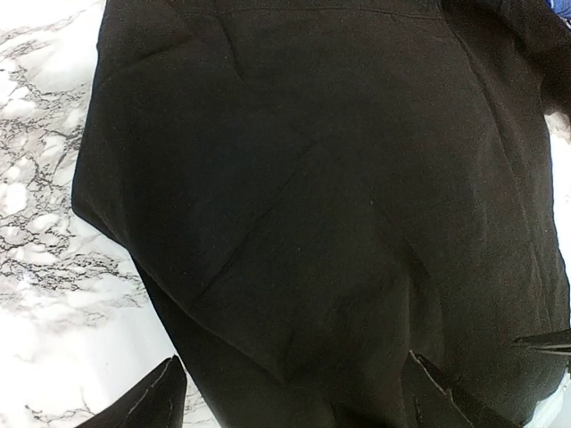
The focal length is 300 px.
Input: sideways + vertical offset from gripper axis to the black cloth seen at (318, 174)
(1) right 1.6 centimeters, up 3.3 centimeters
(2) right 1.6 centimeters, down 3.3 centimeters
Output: (1) right 1.6 centimeters, up 3.3 centimeters
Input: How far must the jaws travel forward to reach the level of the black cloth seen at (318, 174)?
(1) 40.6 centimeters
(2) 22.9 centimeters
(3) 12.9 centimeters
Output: (3) 12.9 centimeters
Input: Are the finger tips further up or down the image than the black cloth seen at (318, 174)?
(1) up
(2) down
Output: (2) down
